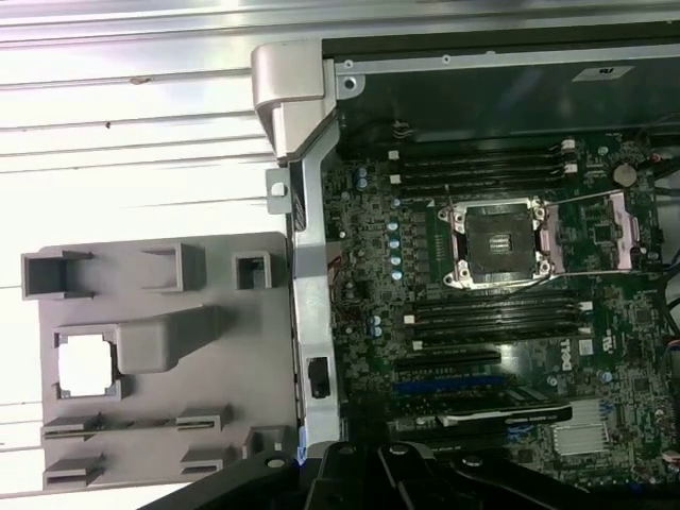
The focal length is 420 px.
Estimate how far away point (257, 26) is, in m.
0.383
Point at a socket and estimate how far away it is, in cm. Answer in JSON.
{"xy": [499, 242], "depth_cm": 35.8}
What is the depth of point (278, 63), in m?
0.210
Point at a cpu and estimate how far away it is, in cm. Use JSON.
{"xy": [86, 364], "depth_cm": 34.6}
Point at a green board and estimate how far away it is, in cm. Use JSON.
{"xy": [372, 267], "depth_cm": 35.8}
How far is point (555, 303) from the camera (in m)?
0.357
